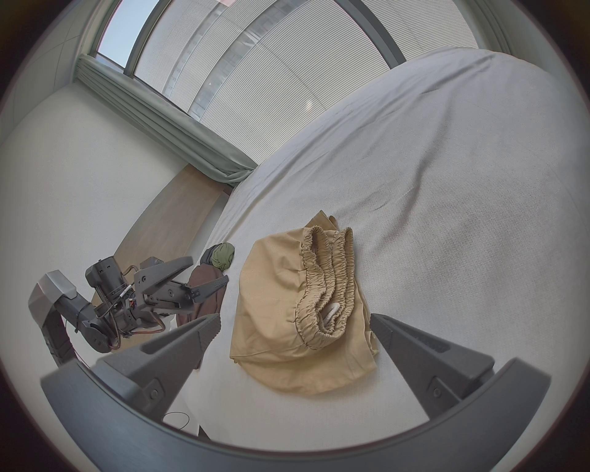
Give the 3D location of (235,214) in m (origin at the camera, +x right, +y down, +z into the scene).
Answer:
(-0.317, -0.115, 0.815)

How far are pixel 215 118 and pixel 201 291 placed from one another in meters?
1.364

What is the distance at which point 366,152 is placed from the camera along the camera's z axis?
30.6cm

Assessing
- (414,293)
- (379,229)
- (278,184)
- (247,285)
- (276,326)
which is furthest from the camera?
(278,184)

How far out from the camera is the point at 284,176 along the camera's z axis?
56.6 centimetres

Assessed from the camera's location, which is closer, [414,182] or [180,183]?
[414,182]

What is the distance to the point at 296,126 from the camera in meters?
1.050

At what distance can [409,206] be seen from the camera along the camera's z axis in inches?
6.99

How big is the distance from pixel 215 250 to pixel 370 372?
0.596 metres

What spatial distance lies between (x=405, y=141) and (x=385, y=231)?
20.4 cm

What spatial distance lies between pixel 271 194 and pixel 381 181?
0.416 metres

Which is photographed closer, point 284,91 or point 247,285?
point 247,285

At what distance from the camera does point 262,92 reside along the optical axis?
86.3cm

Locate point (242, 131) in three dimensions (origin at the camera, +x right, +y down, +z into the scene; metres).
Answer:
(-0.417, -0.831, 1.095)

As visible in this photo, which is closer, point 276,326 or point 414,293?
point 414,293

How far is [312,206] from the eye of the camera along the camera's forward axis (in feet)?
1.117

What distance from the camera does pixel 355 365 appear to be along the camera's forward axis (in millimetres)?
116

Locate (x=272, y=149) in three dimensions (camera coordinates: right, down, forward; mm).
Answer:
(-183, -717, 1205)

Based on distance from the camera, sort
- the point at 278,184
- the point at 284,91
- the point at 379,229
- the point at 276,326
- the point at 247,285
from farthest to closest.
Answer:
the point at 284,91
the point at 278,184
the point at 247,285
the point at 379,229
the point at 276,326

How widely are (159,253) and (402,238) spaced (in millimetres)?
1149

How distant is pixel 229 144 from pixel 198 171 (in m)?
0.360

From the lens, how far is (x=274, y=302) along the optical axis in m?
0.203

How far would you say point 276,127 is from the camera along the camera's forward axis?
3.498 feet
